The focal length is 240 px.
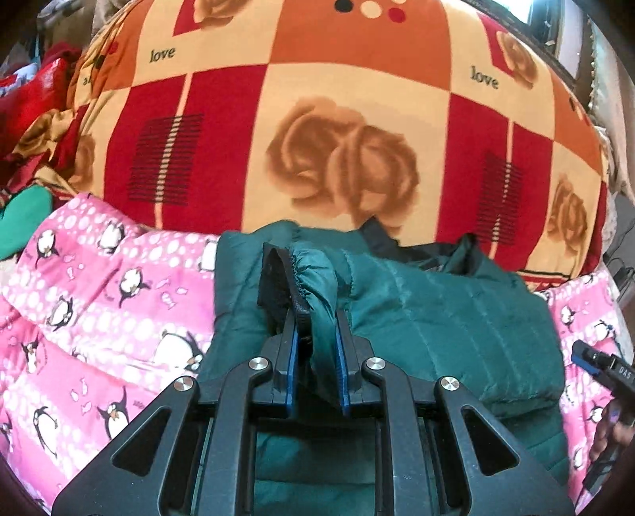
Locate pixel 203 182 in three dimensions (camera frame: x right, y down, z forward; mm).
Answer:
(-150, -104, 295)

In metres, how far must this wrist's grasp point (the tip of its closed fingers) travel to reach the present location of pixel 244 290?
0.080

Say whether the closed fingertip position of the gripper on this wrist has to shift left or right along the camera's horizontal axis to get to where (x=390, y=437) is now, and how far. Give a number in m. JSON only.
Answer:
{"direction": "right", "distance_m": 0.020}

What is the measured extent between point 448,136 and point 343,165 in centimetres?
16.0

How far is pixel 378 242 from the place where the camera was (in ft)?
0.937

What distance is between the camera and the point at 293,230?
0.895ft

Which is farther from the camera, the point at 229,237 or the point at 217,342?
the point at 229,237

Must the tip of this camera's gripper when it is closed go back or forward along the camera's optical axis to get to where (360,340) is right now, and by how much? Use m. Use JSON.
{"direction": "back", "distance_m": 0.035}

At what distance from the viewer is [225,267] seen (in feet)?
0.688

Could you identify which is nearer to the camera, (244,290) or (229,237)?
(244,290)

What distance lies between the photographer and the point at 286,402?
6.6 centimetres

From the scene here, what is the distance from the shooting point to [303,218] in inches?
11.98

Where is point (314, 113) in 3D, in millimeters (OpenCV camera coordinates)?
(0, -185, 270)

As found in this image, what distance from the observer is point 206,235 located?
0.972 feet

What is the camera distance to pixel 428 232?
1.019ft

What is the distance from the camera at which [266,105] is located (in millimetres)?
271

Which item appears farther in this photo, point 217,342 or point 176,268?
point 176,268

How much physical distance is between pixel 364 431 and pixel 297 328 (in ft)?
0.364

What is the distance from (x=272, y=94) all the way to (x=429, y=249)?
296 mm

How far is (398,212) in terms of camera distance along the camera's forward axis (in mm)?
305

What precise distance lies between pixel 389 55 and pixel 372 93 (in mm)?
72

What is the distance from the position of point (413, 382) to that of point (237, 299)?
0.145 meters

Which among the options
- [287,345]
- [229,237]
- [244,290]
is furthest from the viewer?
[229,237]

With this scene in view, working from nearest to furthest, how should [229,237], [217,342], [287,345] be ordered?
1. [287,345]
2. [217,342]
3. [229,237]

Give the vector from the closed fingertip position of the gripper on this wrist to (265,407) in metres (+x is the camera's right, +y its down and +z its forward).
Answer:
(-0.015, 0.011, -0.066)

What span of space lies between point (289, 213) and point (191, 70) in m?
0.285

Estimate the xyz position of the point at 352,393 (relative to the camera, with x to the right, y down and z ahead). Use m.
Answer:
(0.012, 0.043, 0.070)
